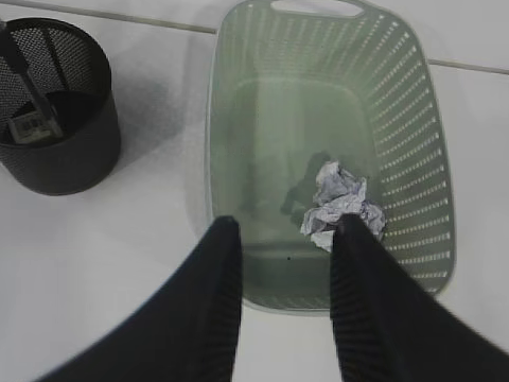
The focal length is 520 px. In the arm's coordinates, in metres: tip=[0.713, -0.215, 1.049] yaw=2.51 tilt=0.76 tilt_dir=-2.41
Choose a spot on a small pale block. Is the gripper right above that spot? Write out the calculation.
Small pale block: at (30, 128)
Where the gripper would land: (205, 270)
Error right in the picture ~ -0.124 m
Error up in the picture ~ 0.097 m
Picture right, in the arm's axes = (cos(yaw), sin(yaw)) = (cos(2.51), sin(2.51)) = (-0.807, 0.590)
Picture up, in the arm's axes = (-sin(yaw), cos(yaw)) = (-0.590, -0.807)
Move = error right * picture right + error up * picture up = -0.124 * (-0.807, 0.590) + 0.097 * (-0.590, -0.807) = (0.043, -0.151) m
Target = tip + move = (0.713, -0.215) + (0.043, -0.151) = (0.756, -0.366) m
Distance to move = sqrt(0.043**2 + (-0.151)**2) = 0.157 m
Lined up (within 0.02 m)? 0.157 >= 0.02, so no
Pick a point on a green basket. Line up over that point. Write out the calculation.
Green basket: at (415, 153)
Where the gripper would land: (205, 270)
Error right in the picture ~ 0.146 m
Error up in the picture ~ 0.080 m
Picture right, in the arm's axes = (cos(yaw), sin(yaw)) = (cos(2.51), sin(2.51)) = (-0.807, 0.590)
Picture up, in the arm's axes = (-sin(yaw), cos(yaw)) = (-0.590, -0.807)
Move = error right * picture right + error up * picture up = 0.146 * (-0.807, 0.590) + 0.080 * (-0.590, -0.807) = (-0.165, 0.022) m
Target = tip + move = (0.713, -0.215) + (-0.165, 0.022) = (0.548, -0.193) m
Distance to move = sqrt((-0.165)**2 + 0.022**2) = 0.166 m
Lined up to begin with (within 0.02 m)? 0.166 >= 0.02, so no
